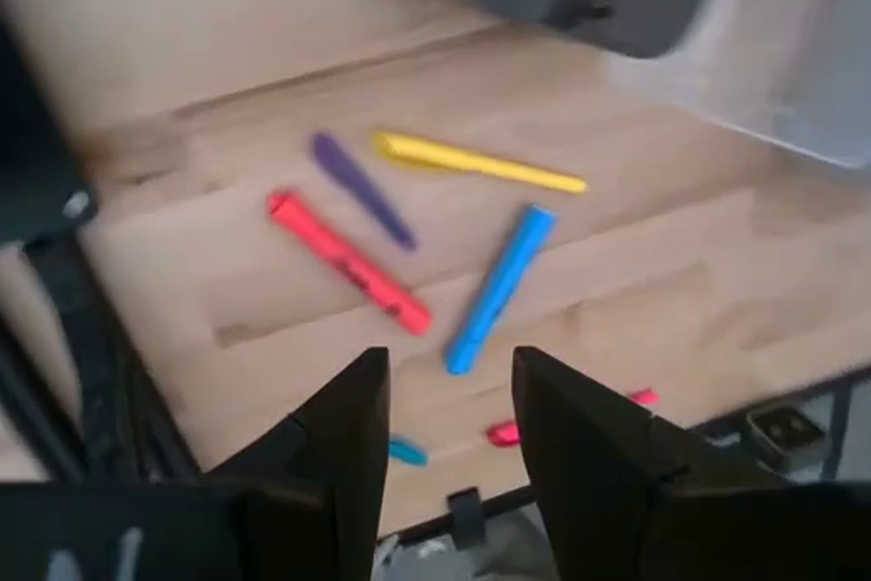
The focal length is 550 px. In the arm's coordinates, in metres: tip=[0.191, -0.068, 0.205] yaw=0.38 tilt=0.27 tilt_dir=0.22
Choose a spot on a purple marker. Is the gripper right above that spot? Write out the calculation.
Purple marker: at (335, 162)
Going straight down, the gripper lands at: (319, 170)
Offset right in the picture ≈ 0.009 m
Offset up in the picture ≈ 0.005 m
Picture right, in the arm's axes = (cos(yaw), sin(yaw)) = (cos(0.38), sin(0.38)) = (0.929, 0.371)
Picture up, in the arm's axes = (-sin(yaw), cos(yaw)) = (-0.371, 0.929)
Move = offset right × picture right + offset up × picture up = 0.009 × (0.929, 0.371) + 0.005 × (-0.371, 0.929) = (0.007, 0.008) m
Goal = tip + move = (0.191, -0.068) + (0.007, 0.008) = (0.198, -0.060) m
Distance to move = √(0.007² + 0.008²) = 0.011 m
Lined up (within 0.02 m)? 0.011 < 0.02, so yes
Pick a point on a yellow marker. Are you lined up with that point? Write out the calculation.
Yellow marker: at (410, 148)
Going straight down, the gripper lands at: (319, 170)
Offset right in the picture ≈ 0.050 m
Offset up in the picture ≈ 0.011 m
Picture right, in the arm's axes = (cos(yaw), sin(yaw)) = (cos(0.38), sin(0.38)) = (0.929, 0.371)
Picture up, in the arm's axes = (-sin(yaw), cos(yaw)) = (-0.371, 0.929)
Move = offset right × picture right + offset up × picture up = 0.050 × (0.929, 0.371) + 0.011 × (-0.371, 0.929) = (0.042, 0.029) m
Goal = tip + move = (0.191, -0.068) + (0.042, 0.029) = (0.233, -0.039) m
Distance to move = √(0.042² + 0.029²) = 0.051 m
Lined up (within 0.02 m)? 0.051 ≥ 0.02, so no
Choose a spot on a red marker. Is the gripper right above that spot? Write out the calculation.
Red marker: at (289, 209)
Going straight down, the gripper lands at: (319, 170)
Offset right in the picture ≈ -0.019 m
Offset up in the picture ≈ -0.020 m
Picture right, in the arm's axes = (cos(yaw), sin(yaw)) = (cos(0.38), sin(0.38)) = (0.929, 0.371)
Picture up, in the arm's axes = (-sin(yaw), cos(yaw)) = (-0.371, 0.929)
Move = offset right × picture right + offset up × picture up = -0.019 × (0.929, 0.371) + (-0.020) × (-0.371, 0.929) = (-0.010, -0.026) m
Goal = tip + move = (0.191, -0.068) + (-0.010, -0.026) = (0.181, -0.094) m
Distance to move = √((-0.010)² + (-0.026)²) = 0.028 m
Lined up (within 0.02 m)? 0.028 ≥ 0.02, so no
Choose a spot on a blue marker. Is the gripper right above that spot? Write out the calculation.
Blue marker: at (539, 221)
Going straight down, the gripper lands at: (319, 170)
Offset right in the picture ≈ 0.128 m
Offset up in the picture ≈ -0.034 m
Picture right, in the arm's axes = (cos(yaw), sin(yaw)) = (cos(0.38), sin(0.38)) = (0.929, 0.371)
Picture up, in the arm's axes = (-sin(yaw), cos(yaw)) = (-0.371, 0.929)
Move = offset right × picture right + offset up × picture up = 0.128 × (0.929, 0.371) + (-0.034) × (-0.371, 0.929) = (0.132, 0.016) m
Goal = tip + move = (0.191, -0.068) + (0.132, 0.016) = (0.323, -0.052) m
Distance to move = √(0.132² + 0.016²) = 0.133 m
Lined up (within 0.02 m)? 0.133 ≥ 0.02, so no
